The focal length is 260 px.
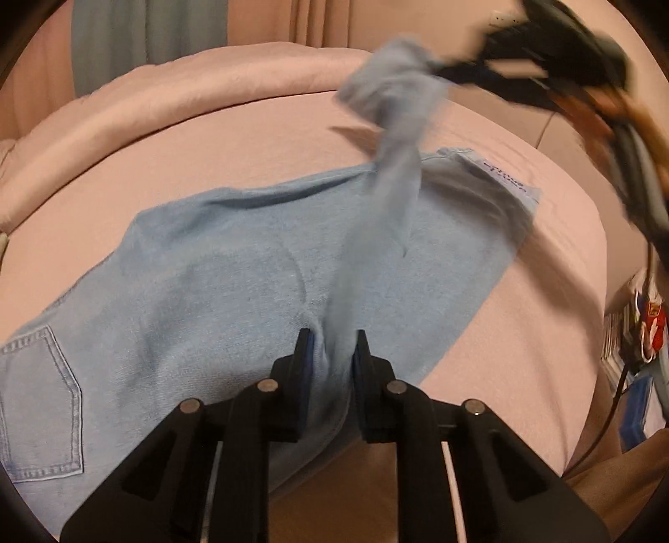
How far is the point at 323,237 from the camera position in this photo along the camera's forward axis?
0.530 ft

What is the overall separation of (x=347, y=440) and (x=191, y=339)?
0.09 metres

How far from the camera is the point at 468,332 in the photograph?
13.2 cm

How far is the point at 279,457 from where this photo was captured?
8.6cm

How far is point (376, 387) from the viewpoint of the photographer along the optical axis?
7.8cm

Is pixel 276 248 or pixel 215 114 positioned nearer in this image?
pixel 276 248

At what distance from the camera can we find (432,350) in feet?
0.40

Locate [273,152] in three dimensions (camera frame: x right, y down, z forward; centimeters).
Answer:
(-6.8, -14.0, 26.5)

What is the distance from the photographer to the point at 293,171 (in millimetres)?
238

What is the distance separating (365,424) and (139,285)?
14.7cm

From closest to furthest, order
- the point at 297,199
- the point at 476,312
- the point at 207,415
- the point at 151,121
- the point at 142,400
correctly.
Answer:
1. the point at 207,415
2. the point at 142,400
3. the point at 476,312
4. the point at 297,199
5. the point at 151,121

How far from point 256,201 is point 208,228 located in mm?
40

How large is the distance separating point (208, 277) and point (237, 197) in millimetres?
64

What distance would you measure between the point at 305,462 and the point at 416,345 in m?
0.08

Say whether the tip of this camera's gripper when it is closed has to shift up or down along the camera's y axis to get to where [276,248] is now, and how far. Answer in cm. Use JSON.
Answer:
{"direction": "up", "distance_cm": 5.0}

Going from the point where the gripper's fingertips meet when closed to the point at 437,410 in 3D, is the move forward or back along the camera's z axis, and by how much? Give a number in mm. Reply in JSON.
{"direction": "back", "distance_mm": 65}

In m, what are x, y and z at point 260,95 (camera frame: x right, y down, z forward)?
(-0.134, -0.330, 0.374)

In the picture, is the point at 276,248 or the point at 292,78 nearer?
the point at 276,248

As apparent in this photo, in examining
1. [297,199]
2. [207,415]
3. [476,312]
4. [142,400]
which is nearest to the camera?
[207,415]

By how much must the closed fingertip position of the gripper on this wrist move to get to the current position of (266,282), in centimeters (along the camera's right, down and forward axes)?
(-3.6, -3.0, 0.6)

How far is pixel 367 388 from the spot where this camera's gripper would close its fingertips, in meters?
0.05

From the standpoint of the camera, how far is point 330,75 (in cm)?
40.8

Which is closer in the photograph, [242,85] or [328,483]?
[328,483]

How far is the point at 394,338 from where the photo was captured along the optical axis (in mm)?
123

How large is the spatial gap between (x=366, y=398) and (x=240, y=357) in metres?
0.07

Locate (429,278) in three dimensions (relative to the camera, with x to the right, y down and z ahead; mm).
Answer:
(59, 3, 147)

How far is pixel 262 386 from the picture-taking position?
2.89 inches
